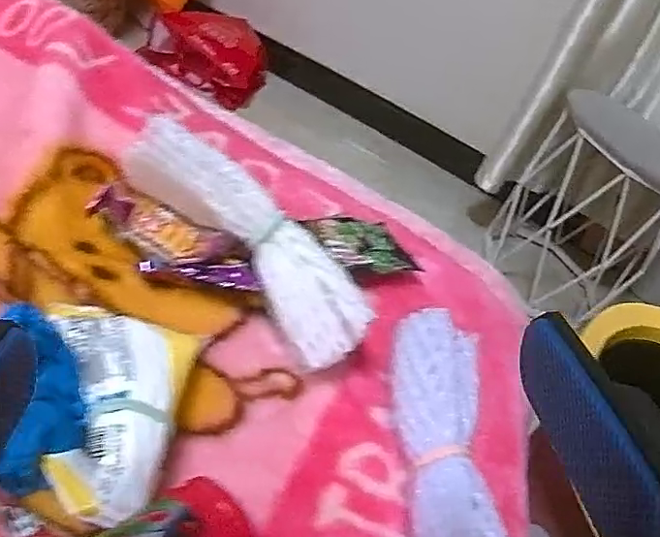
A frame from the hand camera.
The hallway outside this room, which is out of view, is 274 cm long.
> Pick the farther one: the point at (473,302) or the point at (61,117). Tell me briefly.
That's the point at (473,302).
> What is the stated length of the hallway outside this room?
274 cm
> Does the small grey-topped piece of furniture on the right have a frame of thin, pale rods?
Yes, it has a frame of thin, pale rods.
> Say the depth of the point at (278,177). [meters] Round it. Tell me briefly.
Close to 0.39 meters.
> More than 0.4 meters between the camera and the white-yellow wrapper at (121,413)?
No.
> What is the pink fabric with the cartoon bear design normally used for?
A blanket of this kind is normally used to keep a person warm.
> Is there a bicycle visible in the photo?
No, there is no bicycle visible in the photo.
